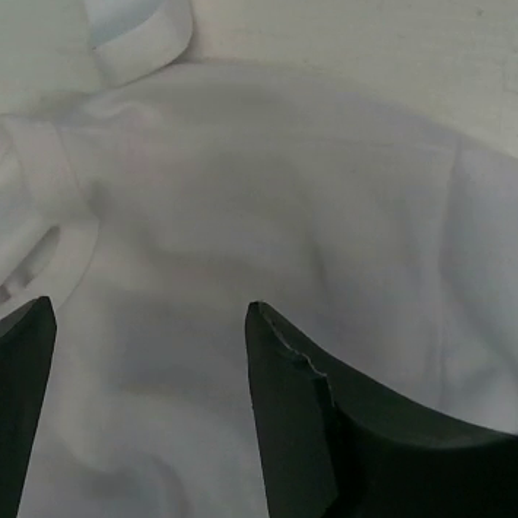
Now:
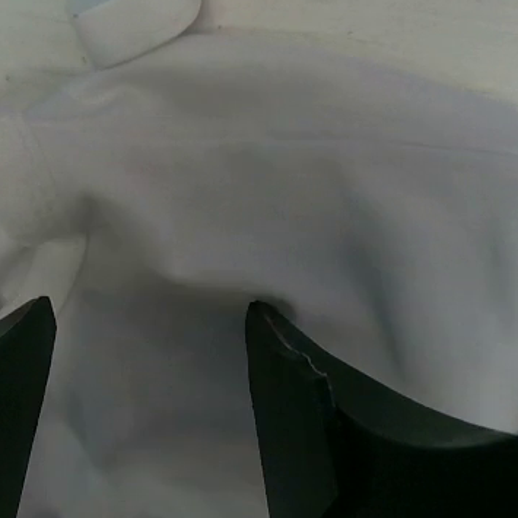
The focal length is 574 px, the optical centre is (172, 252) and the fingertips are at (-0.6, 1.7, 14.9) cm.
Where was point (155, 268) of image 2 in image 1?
[153, 244]
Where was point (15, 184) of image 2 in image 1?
[46, 177]
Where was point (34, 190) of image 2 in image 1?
[61, 182]
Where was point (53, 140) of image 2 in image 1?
[76, 143]
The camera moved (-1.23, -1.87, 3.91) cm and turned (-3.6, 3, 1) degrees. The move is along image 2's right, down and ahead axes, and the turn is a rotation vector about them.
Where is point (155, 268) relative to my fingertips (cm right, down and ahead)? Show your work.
Same point in image 1: (153, 244)
Lens distortion: small
With the camera's turn undone = (153, 244) rotated by (3.6, -3, -1) degrees = (122, 208)
Disparity in y = 208 - 268 = -60 px
Pixels from centre = 208 - 252 = -44 px
Depth = (focal length * move down - pixels from centre * move ahead) / disparity = (574 * (-1.87) - (-44) * 3.91) / (-60) = (-1073.38 - (-172.04)) / (-60) = -901.34 / (-60) = 15.0 cm
Right of the camera = (x - centre x) * depth / focal length = (155 - 172) * 15.0 / 574 = -0.4 cm
Down from the camera = (y - centre y) * depth / focal length = (268 - 252) * 15.0 / 574 = 0.4 cm
From the fingertips = (right, down, depth) - fingertips = (-0.4, 0.4, 15.0) - (-0.6, 1.7, 14.9) = (0.2, -1.3, 0.1) cm
Would the fingertips close on that exact spot? maybe
